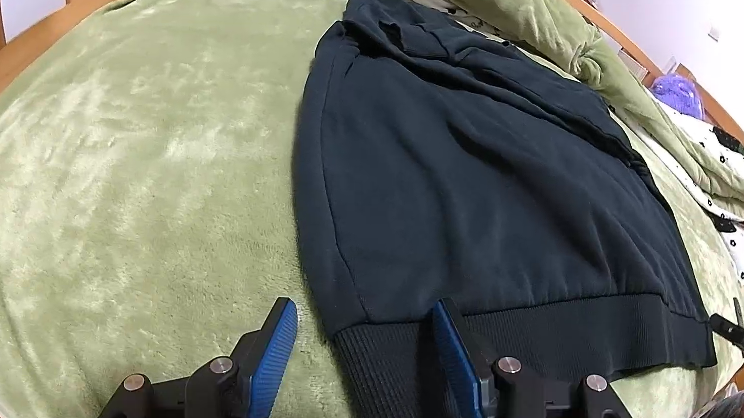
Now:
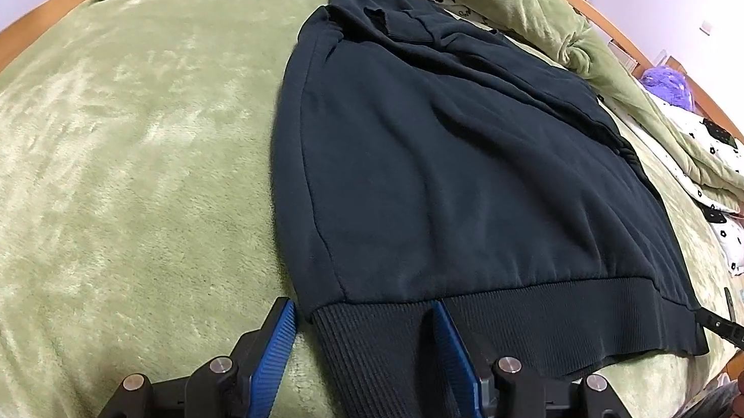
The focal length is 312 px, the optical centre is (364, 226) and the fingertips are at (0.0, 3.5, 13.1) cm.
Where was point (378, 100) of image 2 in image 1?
[394, 117]
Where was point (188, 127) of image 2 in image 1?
[208, 144]
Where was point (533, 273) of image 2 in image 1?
[545, 290]
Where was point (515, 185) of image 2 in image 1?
[528, 204]
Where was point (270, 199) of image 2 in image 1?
[293, 219]
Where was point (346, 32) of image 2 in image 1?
[362, 47]
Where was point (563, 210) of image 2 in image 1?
[574, 226]
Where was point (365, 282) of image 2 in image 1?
[386, 302]
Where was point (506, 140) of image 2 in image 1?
[518, 157]
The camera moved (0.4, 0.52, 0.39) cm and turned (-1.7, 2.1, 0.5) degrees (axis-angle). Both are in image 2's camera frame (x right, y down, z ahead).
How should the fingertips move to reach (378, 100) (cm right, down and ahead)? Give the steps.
Match in image 1: (394, 117)
Lens distortion: small
With the camera's turn undone = (394, 117) rotated by (1.7, -2.1, -0.5) degrees = (382, 107)
Disparity in y = 107 − 100 = 7 px, too small to triangulate
Depth ≈ 19.6 cm
Right of the camera ≈ 0.9 cm
Down from the camera ≈ -8.4 cm
Offset = (right, down, depth) − fingertips = (0.9, -8.4, 19.6) − (0.0, 3.5, 13.1) = (0.9, -11.9, 6.5) cm
Between the fingers? no
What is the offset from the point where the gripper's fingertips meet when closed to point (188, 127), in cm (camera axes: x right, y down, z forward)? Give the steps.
Match in image 1: (208, 144)
Lens distortion: too large to triangulate
Depth ≈ 15.5 cm
Right of the camera ≈ -10.4 cm
Down from the camera ≈ -5.9 cm
Offset = (right, down, depth) − fingertips = (-10.4, -5.9, 15.5) − (0.0, 3.5, 13.1) = (-10.4, -9.4, 2.4) cm
Between the fingers? no
